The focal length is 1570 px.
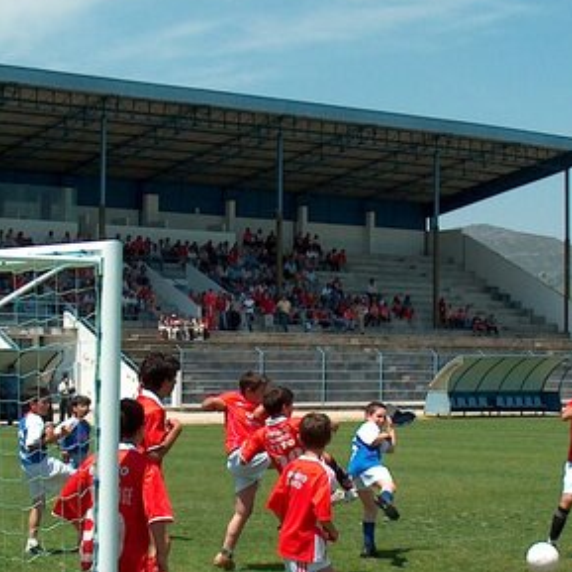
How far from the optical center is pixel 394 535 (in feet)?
53.9

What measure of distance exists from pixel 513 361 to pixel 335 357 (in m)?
6.60

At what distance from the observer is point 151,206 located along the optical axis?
63011 mm

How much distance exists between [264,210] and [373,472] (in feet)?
174

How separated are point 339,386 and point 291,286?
12.3 m

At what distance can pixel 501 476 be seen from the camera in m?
24.2

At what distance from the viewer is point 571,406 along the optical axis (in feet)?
46.5

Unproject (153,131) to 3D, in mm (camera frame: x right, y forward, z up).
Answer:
(-4693, 56008, 5438)

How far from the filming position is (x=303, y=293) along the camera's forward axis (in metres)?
60.2

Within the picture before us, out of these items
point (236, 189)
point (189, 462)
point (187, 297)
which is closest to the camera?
point (189, 462)

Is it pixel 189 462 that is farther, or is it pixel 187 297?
pixel 187 297

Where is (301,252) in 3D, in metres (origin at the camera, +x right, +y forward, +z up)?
(0.64, 64.97, 1.37)

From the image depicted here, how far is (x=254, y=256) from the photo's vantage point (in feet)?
209

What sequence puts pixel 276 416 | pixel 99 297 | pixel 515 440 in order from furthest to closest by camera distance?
pixel 515 440 > pixel 276 416 > pixel 99 297

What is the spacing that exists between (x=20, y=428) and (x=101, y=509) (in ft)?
22.1

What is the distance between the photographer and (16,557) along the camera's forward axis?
14.2m

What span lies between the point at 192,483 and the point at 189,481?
381 mm

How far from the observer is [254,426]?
13.3 m

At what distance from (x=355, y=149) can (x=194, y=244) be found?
7.27m

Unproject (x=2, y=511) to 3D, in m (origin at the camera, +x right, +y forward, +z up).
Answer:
(-3.28, 17.98, -2.61)

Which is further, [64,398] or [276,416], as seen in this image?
[64,398]

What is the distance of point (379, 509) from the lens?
18.4 meters

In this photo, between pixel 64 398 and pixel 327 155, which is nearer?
pixel 64 398
